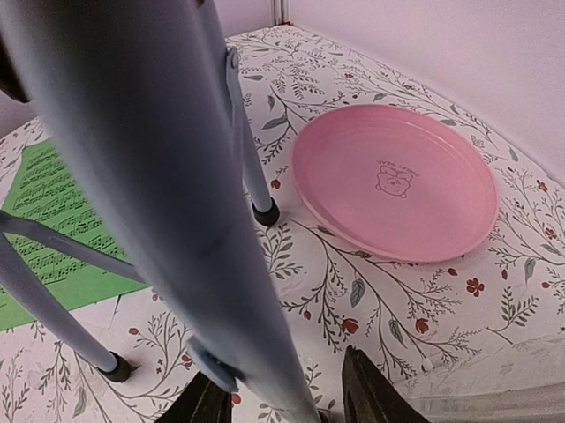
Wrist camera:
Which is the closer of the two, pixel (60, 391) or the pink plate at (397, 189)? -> pixel (60, 391)
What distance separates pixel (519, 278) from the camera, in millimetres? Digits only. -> 202
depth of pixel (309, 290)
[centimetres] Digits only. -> 21.1
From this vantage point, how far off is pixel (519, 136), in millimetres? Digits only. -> 325
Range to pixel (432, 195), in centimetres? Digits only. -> 25.7
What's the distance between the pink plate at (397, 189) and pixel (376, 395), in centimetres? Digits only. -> 22.5
